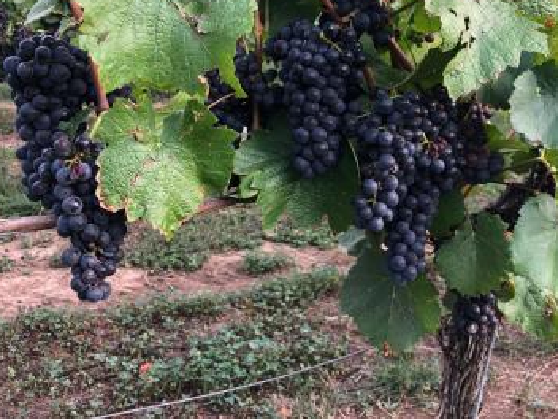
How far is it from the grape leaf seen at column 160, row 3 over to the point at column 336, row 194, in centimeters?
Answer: 22.3 centimeters
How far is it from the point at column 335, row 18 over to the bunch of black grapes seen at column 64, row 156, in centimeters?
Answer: 23.8 centimeters
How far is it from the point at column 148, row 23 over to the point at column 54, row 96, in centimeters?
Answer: 11.1 centimeters
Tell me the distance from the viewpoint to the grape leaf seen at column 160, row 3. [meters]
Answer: 0.821 meters
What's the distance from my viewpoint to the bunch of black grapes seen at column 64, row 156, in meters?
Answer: 0.851 meters
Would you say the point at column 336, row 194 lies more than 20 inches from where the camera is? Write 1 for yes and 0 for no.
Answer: 1
